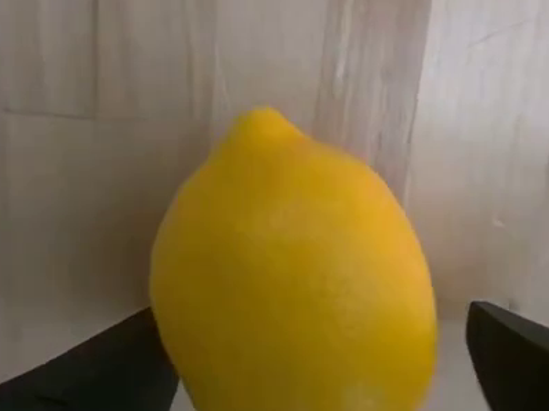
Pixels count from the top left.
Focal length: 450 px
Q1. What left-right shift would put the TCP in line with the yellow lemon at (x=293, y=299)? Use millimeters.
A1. Probably 10 millimeters left.

